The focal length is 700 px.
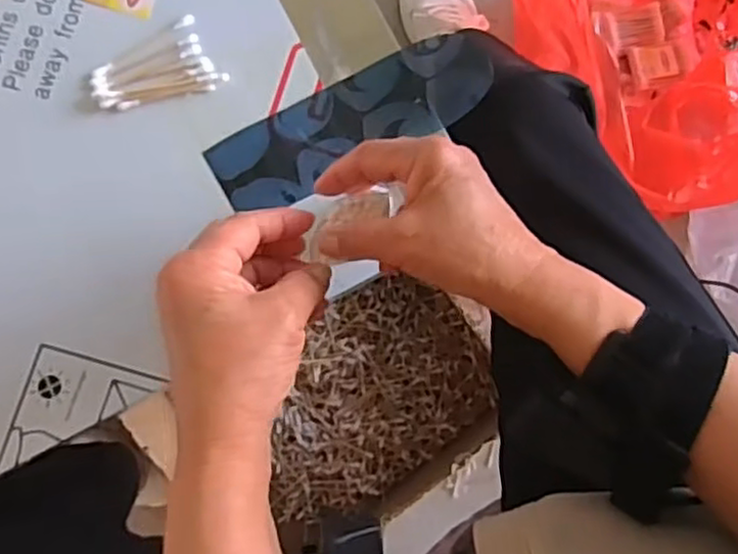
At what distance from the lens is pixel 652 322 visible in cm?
31.0

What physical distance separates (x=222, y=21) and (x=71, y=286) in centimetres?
20.1

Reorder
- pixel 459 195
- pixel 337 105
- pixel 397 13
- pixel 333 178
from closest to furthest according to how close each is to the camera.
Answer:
pixel 459 195 → pixel 333 178 → pixel 337 105 → pixel 397 13

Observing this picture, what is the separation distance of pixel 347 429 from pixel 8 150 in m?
0.498

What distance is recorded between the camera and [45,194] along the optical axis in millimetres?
489

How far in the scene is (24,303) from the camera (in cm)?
50.1

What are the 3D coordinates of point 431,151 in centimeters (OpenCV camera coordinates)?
(3.2, -6.2, 34.0)

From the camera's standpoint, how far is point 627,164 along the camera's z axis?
659 mm

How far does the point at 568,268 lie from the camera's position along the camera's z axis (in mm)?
330

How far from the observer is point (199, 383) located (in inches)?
12.58

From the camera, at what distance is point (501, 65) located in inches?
18.99

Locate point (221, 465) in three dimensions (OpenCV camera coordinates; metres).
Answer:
(-0.059, 0.078, 0.314)

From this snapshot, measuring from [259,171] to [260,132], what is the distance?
2.6 centimetres

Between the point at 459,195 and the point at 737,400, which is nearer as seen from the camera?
the point at 737,400

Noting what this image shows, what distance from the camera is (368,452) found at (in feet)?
2.759

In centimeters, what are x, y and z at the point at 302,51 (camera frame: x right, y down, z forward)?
(-4.2, -15.1, 46.8)

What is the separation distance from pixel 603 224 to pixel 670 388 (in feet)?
0.477

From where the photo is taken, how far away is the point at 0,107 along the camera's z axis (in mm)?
483

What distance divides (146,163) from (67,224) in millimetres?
67

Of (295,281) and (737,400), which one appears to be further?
(295,281)

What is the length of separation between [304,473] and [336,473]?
0.141 feet

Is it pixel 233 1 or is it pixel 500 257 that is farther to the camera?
pixel 233 1

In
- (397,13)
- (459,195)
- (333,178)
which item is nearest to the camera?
(459,195)
